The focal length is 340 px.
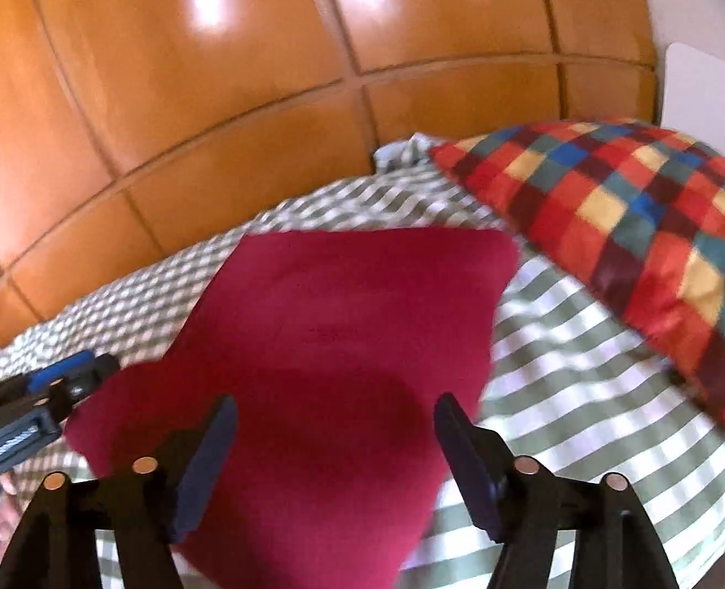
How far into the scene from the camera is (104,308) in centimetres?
39.8

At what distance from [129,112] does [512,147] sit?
48.5cm

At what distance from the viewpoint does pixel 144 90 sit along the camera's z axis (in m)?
0.324

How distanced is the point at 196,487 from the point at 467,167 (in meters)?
0.374

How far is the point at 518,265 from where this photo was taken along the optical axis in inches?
9.69

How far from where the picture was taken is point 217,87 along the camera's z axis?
1.175 feet

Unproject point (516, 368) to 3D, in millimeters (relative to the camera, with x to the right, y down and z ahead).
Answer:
(106, 48, 213)

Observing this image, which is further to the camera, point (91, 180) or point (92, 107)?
point (91, 180)

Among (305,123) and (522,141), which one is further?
(305,123)

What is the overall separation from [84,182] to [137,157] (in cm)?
10.2

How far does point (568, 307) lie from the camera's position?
0.231m

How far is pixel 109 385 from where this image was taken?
0.509 ft

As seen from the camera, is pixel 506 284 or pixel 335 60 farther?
pixel 335 60

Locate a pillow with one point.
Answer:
[638,232]

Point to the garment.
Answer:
[336,342]

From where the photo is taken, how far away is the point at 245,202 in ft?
1.574

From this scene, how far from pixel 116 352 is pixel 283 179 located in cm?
33.1

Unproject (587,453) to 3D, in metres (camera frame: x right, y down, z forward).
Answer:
(0.134, 0.089, 0.152)

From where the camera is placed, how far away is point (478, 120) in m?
0.477
